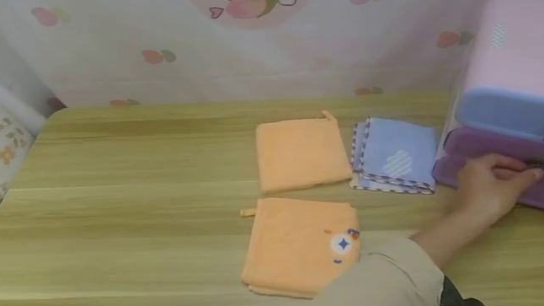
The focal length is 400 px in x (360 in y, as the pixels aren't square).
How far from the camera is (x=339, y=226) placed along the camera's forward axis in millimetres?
524

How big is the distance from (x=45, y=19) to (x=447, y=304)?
61.6 cm

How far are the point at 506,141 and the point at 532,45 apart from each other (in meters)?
0.12

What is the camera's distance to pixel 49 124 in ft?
2.32

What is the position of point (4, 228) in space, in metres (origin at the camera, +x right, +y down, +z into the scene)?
(-0.371, 0.114, 0.588)

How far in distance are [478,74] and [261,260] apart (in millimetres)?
348

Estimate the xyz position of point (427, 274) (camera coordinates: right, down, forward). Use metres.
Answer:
(0.130, 0.112, 0.332)

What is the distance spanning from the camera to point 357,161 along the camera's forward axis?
580mm

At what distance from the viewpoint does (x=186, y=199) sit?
0.60m

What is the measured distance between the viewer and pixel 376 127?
598 mm

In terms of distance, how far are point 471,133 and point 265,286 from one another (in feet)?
1.02

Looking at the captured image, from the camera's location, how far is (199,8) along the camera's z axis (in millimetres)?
530

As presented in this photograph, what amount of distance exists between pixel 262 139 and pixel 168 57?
199 millimetres

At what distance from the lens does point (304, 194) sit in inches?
22.14

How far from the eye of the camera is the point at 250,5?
52.9 cm

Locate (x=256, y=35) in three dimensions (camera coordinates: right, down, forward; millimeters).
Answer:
(-23, -194, 580)

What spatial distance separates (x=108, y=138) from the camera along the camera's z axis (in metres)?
0.67

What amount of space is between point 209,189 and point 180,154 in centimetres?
8.5
